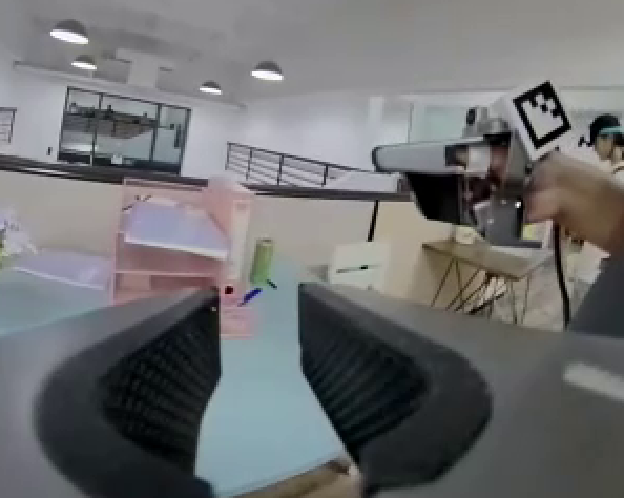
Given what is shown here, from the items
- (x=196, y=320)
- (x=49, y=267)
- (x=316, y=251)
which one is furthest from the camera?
(x=316, y=251)

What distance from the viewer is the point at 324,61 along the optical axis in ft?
15.807

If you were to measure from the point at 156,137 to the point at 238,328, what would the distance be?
6834 mm

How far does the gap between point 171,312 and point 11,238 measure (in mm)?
421

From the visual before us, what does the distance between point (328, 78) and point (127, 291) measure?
5.228 m

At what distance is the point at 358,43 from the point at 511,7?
7.591ft

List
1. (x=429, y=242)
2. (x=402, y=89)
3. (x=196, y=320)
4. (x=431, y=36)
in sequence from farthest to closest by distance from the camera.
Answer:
(x=402, y=89), (x=431, y=36), (x=429, y=242), (x=196, y=320)

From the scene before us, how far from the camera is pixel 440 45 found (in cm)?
346.4

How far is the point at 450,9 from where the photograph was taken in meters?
3.189

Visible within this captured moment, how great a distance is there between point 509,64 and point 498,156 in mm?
3955

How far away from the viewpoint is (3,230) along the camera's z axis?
0.309m

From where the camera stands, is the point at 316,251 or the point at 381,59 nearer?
the point at 316,251

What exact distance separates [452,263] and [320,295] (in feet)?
7.207

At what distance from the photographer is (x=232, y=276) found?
755 mm

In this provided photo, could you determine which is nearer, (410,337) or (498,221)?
(410,337)

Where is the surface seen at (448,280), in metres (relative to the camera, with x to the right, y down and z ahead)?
(0.898, 0.237, 2.167)

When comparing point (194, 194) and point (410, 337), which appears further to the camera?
point (194, 194)

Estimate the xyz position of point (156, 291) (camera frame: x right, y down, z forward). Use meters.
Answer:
(-0.346, 0.113, 0.692)

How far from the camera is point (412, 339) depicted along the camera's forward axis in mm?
79

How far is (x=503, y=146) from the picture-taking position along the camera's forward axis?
27.9 centimetres

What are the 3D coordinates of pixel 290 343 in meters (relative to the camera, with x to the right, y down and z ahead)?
(-0.046, 0.226, 0.786)

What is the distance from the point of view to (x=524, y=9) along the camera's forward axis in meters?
2.653

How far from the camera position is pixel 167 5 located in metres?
3.644
